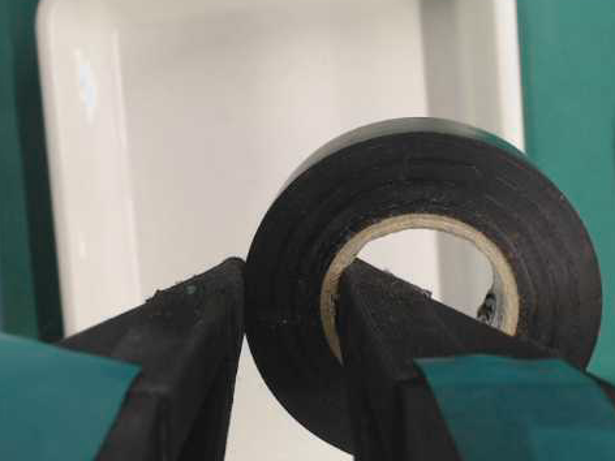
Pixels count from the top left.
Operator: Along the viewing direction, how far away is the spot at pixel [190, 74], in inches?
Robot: 16.4 in from the camera.
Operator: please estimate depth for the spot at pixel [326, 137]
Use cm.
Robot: It's about 41.0 cm away.
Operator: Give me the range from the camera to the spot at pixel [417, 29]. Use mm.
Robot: Somewhere near 402 mm.
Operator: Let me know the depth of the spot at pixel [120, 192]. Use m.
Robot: The camera is 0.422 m from the spot at pixel [120, 192].
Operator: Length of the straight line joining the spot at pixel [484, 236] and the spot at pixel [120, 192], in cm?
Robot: I get 30.1 cm.
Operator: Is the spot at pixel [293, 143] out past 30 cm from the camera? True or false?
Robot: true
